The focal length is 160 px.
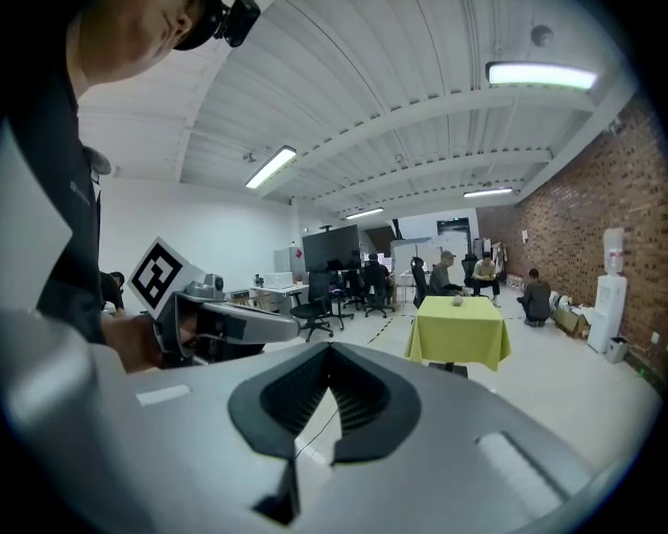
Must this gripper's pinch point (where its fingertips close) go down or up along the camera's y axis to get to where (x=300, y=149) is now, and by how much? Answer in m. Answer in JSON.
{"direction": "up", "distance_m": 1.851}

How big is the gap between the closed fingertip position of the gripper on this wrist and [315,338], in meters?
2.418

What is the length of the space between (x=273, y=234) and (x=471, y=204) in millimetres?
5480

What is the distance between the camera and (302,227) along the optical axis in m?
3.934

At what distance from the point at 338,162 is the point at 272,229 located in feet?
6.801

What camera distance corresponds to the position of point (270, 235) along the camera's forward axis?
11.331ft

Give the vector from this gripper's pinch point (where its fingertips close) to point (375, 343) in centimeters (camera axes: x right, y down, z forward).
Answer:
(57.6, 102.3, 187.7)

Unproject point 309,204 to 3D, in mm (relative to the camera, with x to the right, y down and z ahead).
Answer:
(-680, -1699, 4217)

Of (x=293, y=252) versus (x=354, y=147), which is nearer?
(x=354, y=147)

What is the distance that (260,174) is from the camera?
196.7cm

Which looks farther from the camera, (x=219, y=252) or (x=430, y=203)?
(x=430, y=203)

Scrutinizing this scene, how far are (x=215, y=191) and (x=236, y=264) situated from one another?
5.064ft

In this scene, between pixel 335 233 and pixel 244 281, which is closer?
pixel 335 233

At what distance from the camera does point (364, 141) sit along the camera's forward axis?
6.530ft

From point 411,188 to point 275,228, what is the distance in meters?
3.642

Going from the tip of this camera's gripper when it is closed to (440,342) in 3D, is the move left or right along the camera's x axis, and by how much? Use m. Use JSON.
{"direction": "right", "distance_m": 0.758}

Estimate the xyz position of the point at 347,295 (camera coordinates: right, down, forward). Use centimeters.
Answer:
(36.2, 82.5, 418.8)

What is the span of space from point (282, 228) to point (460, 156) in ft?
13.398

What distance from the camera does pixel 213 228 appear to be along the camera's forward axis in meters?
2.510

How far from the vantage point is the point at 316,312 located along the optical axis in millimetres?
2220

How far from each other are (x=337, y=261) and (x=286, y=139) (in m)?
2.049

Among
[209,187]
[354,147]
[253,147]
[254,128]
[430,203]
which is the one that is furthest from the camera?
[430,203]

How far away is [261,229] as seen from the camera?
327.4 centimetres

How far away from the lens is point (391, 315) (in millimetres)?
2923

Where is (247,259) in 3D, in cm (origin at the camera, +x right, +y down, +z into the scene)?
(-176.8, -12.7, 300.0)

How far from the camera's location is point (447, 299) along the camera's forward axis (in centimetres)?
126.9

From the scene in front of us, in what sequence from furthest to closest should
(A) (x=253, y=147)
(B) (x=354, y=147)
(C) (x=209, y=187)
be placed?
(C) (x=209, y=187)
(B) (x=354, y=147)
(A) (x=253, y=147)
